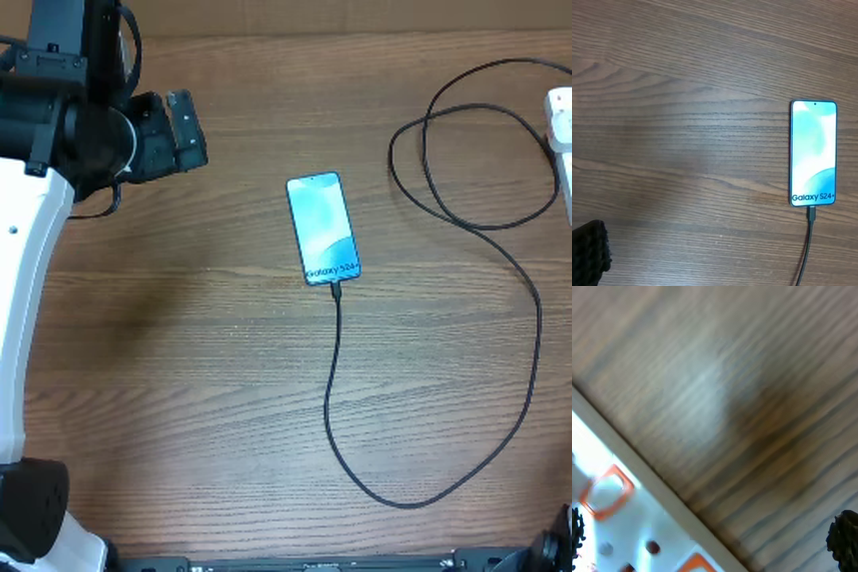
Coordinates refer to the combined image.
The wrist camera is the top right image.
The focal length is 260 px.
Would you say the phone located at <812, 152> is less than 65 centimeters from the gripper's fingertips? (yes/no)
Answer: yes
